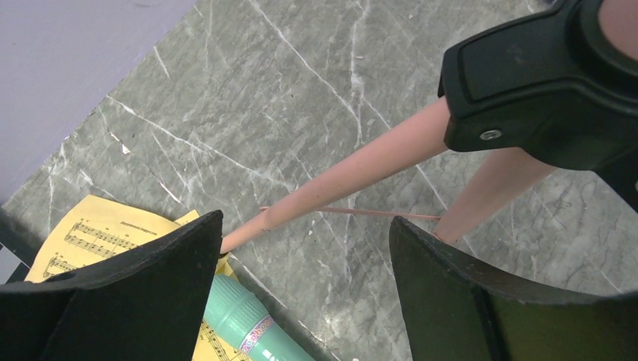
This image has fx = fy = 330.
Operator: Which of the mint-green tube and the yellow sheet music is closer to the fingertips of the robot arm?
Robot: The mint-green tube
